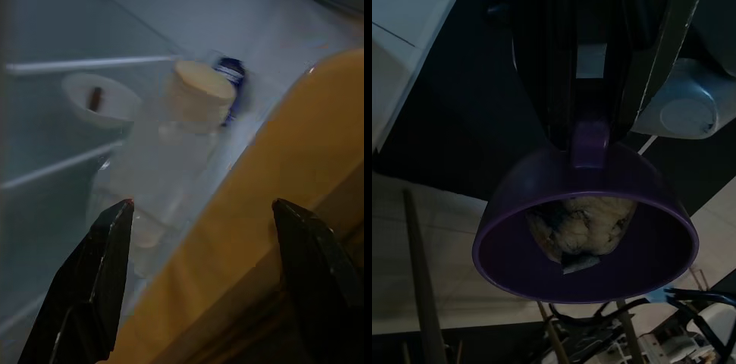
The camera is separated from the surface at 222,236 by 13.0 centimetres.
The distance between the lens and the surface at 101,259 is 8.9 centimetres.
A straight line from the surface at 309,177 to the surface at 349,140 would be 1.7 centimetres long.
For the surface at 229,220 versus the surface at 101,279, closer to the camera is the surface at 101,279.
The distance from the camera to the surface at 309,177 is 10.3 centimetres.
